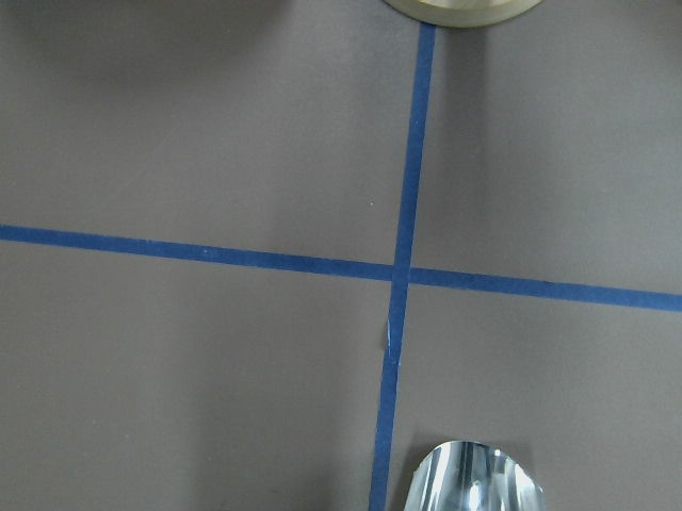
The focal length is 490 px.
Kindly provide the distance between point column 189, row 423 and point column 148, row 181. (Unit: centimetres) Round it.
Answer:
That's roughly 15 cm.
i need the depth for point column 42, row 18
(Unit: centimetres) Round it.
Answer:
33 cm from the camera.
From where this photo was taken, how far away is point column 19, row 353? (Unit: centimetres) Round it.
Answer:
It's 31 cm away.
